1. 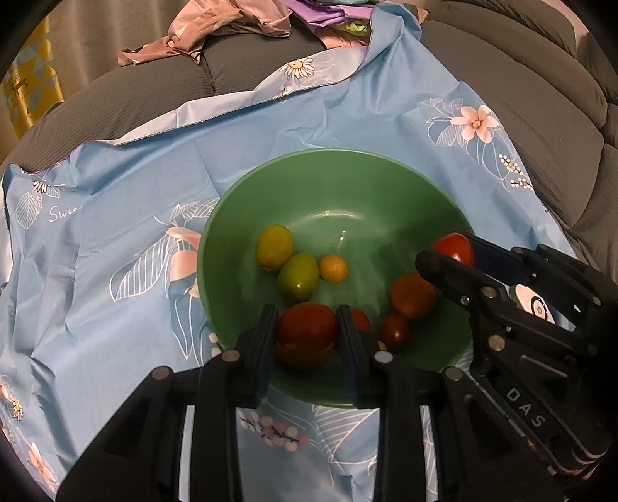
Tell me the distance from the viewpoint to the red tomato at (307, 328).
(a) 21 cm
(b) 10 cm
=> b
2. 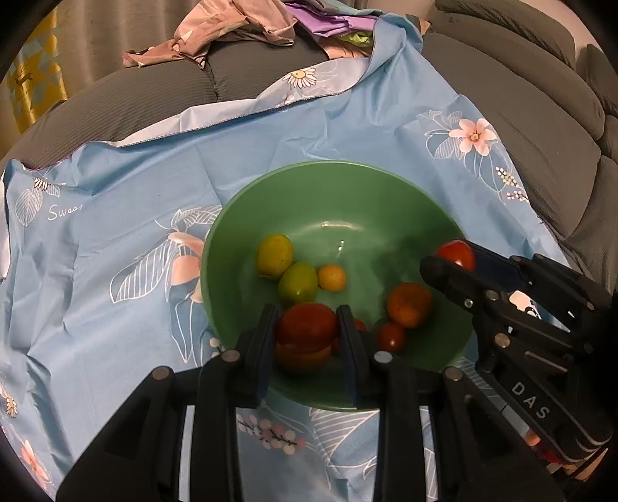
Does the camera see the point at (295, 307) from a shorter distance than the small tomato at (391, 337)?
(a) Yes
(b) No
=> a
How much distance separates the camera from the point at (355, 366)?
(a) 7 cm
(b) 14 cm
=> a
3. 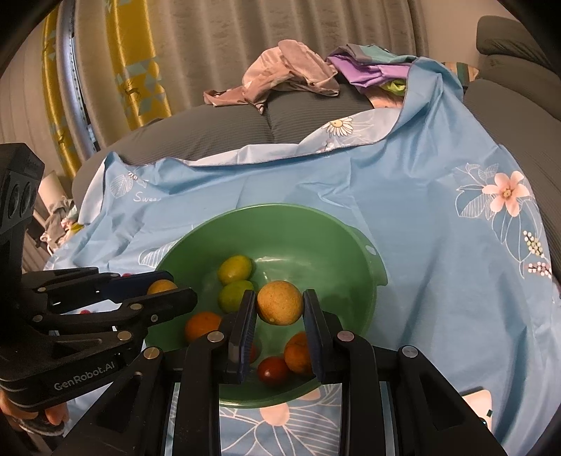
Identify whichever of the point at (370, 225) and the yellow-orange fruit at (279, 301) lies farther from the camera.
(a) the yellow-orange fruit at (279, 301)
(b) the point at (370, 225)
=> b
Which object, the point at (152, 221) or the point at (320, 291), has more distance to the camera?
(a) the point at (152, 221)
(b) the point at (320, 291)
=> a
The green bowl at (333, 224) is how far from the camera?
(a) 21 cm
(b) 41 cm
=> a
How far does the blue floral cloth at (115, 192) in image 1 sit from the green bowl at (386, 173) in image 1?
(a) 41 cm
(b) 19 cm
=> a
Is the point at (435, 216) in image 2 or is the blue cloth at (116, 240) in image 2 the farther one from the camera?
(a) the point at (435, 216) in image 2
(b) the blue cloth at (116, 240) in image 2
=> b
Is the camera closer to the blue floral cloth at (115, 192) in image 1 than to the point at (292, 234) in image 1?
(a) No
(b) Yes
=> a
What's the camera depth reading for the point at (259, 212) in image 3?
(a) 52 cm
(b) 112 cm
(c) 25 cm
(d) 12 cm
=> c
